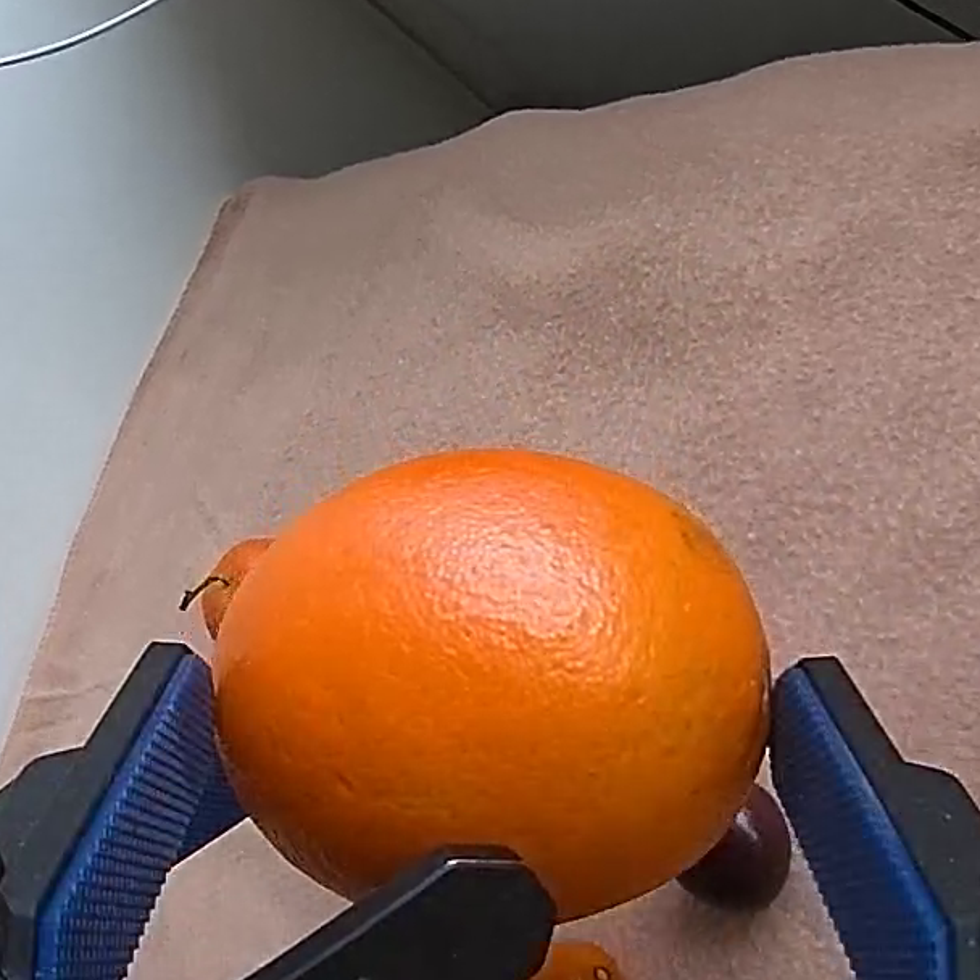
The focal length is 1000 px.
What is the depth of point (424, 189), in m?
0.334
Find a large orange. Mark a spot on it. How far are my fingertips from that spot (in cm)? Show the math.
Where the fingertips would meet: pixel (490, 686), depth ~ 12.9 cm
Large orange: pixel (516, 648), depth ~ 9.7 cm
Forward = object depth - fingertip depth = 9.7 - 12.9 = -3.2 cm
Right of the fingertips ~ 0.2 cm
Down from the fingertips ~ -1.3 cm
Straight-line distance = sqrt(forward**2 + right**2 + down**2) = sqrt((-3.2)**2 + 0.2**2 + (-1.3)**2) = 3.5 cm
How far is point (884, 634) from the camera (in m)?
0.171
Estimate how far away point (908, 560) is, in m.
0.174
